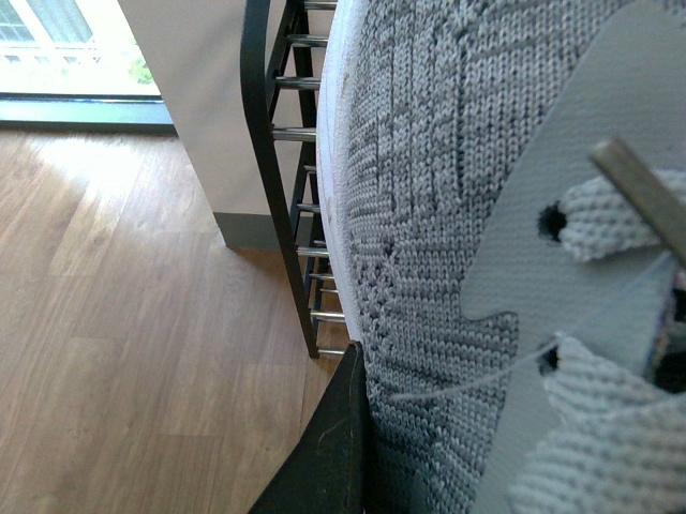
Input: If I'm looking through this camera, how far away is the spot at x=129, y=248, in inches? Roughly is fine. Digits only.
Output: 31
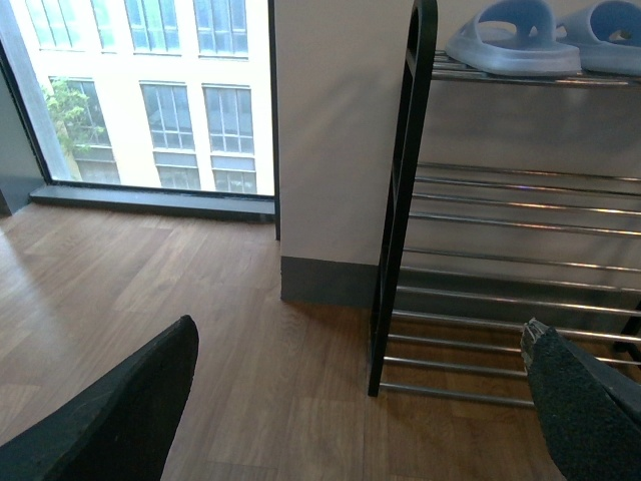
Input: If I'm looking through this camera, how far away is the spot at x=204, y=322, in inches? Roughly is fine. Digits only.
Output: 33
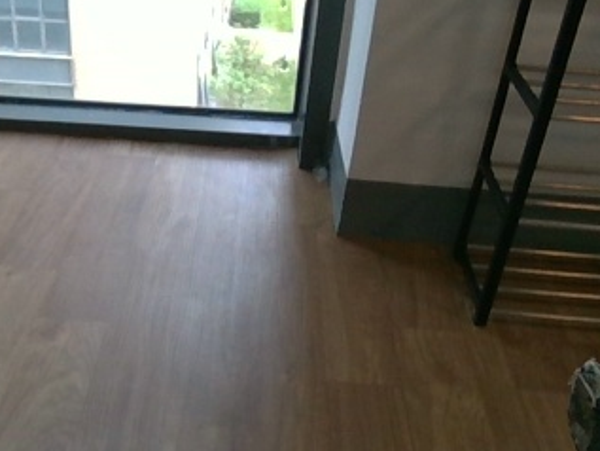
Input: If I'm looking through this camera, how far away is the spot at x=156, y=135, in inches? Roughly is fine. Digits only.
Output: 56
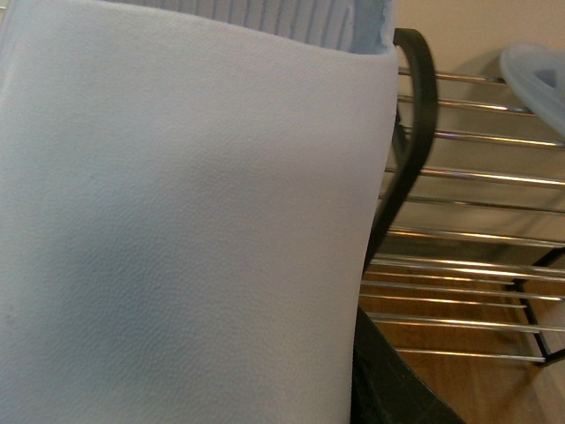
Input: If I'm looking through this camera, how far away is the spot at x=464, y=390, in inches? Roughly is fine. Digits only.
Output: 23
